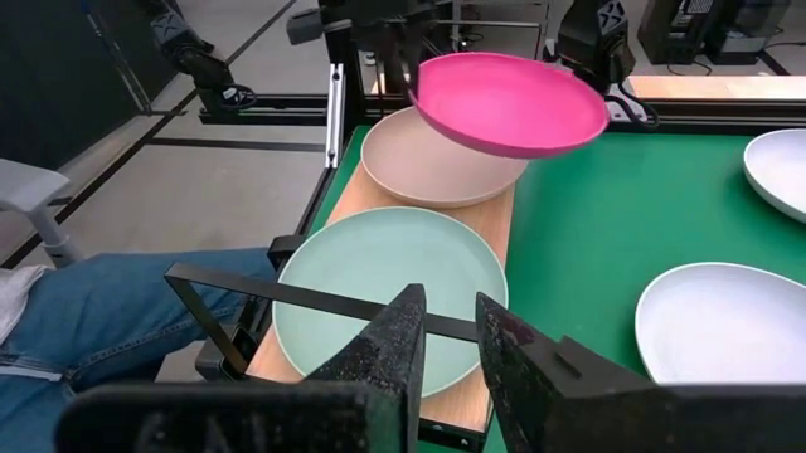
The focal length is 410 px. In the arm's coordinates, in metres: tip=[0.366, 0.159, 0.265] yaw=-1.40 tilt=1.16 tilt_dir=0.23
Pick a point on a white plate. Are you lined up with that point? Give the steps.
White plate: at (720, 313)
Spot straight below the gripper: below the image
Offset right in the image ≈ 0.252 m
Offset up in the image ≈ 0.149 m
Image right, in the arm's axes = (cos(yaw), sin(yaw)) = (cos(-1.40), sin(-1.40)) = (0.170, -0.985)
Image up, in the arm's axes = (-sin(yaw), cos(yaw)) = (0.985, 0.170)
Move = offset right × image right + offset up × image up = 0.252 × (0.170, -0.985) + 0.149 × (0.985, 0.170) = (0.190, -0.223) m
New position = tip + move = (0.366, 0.159) + (0.190, -0.223) = (0.556, -0.064) m
Distance to move = √(0.190² + (-0.223)²) = 0.293 m
Lined up (within 0.02 m)? 0.293 ≥ 0.02, so no
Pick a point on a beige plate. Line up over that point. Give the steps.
Beige plate: at (432, 171)
Spot straight below the gripper: below the image
Offset right in the image ≈ -0.004 m
Offset up in the image ≈ 0.340 m
Image right, in the arm's axes = (cos(yaw), sin(yaw)) = (cos(-1.40), sin(-1.40)) = (0.170, -0.985)
Image up, in the arm's axes = (-sin(yaw), cos(yaw)) = (0.985, 0.170)
Move = offset right × image right + offset up × image up = -0.004 × (0.170, -0.985) + 0.340 × (0.985, 0.170) = (0.334, 0.062) m
New position = tip + move = (0.366, 0.159) + (0.334, 0.062) = (0.700, 0.221) m
Distance to move = √(0.334² + 0.062²) = 0.340 m
Already lined up (within 0.02 m)? 0.340 ≥ 0.02, so no
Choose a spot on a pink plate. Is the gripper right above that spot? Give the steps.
Pink plate: at (510, 106)
Spot straight below the gripper: below the image
Offset right in the image ≈ 0.085 m
Offset up in the image ≈ 0.339 m
Image right, in the arm's axes = (cos(yaw), sin(yaw)) = (cos(-1.40), sin(-1.40)) = (0.170, -0.985)
Image up, in the arm's axes = (-sin(yaw), cos(yaw)) = (0.985, 0.170)
Move = offset right × image right + offset up × image up = 0.085 × (0.170, -0.985) + 0.339 × (0.985, 0.170) = (0.348, -0.026) m
New position = tip + move = (0.366, 0.159) + (0.348, -0.026) = (0.714, 0.133) m
Distance to move = √(0.348² + (-0.026)²) = 0.349 m
Lined up (within 0.02 m)? 0.349 ≥ 0.02, so no
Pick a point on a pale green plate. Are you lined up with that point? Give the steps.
Pale green plate: at (393, 247)
Spot straight below the gripper: below the image
Offset right in the image ≈ -0.049 m
Offset up in the image ≈ 0.211 m
Image right, in the arm's axes = (cos(yaw), sin(yaw)) = (cos(-1.40), sin(-1.40)) = (0.170, -0.985)
Image up, in the arm's axes = (-sin(yaw), cos(yaw)) = (0.985, 0.170)
Move = offset right × image right + offset up × image up = -0.049 × (0.170, -0.985) + 0.211 × (0.985, 0.170) = (0.200, 0.084) m
New position = tip + move = (0.366, 0.159) + (0.200, 0.084) = (0.566, 0.243) m
Distance to move = √(0.200² + 0.084²) = 0.217 m
Lined up (within 0.02 m)? 0.217 ≥ 0.02, so no
